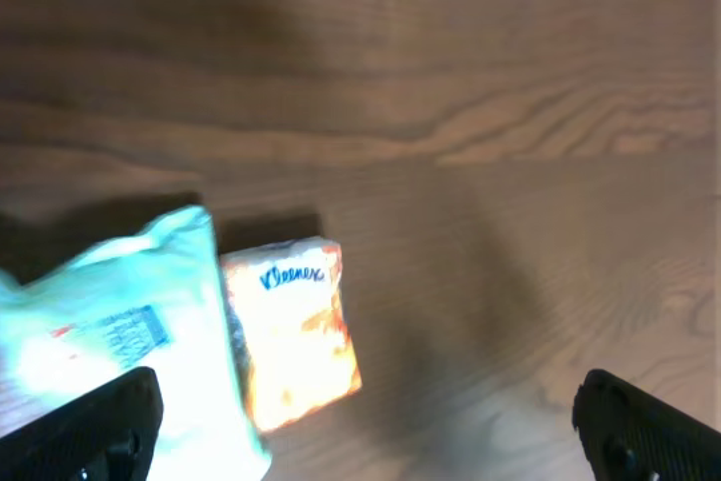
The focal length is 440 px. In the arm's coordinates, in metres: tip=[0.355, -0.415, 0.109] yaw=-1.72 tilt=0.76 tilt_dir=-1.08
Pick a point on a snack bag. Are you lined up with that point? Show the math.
Snack bag: pixel (285, 305)
Going straight down, the gripper lands at: (222, 322)
Error right in the picture ≈ 0.024 m
Error up in the picture ≈ 0.006 m
Picture right, in the arm's axes = (cos(yaw), sin(yaw)) = (cos(-1.72), sin(-1.72)) = (-0.149, -0.989)
Picture up, in the arm's axes = (-sin(yaw), cos(yaw)) = (0.989, -0.149)
Move = error right × picture right + error up × picture up = 0.024 × (-0.149, -0.989) + 0.006 × (0.989, -0.149) = (0.002, -0.025) m
Target = tip + move = (0.355, -0.415) + (0.002, -0.025) = (0.357, -0.440) m
Length of the move = √(0.002² + (-0.025)²) = 0.025 m
Lined up (within 0.02 m)? 0.025 ≥ 0.02, so no
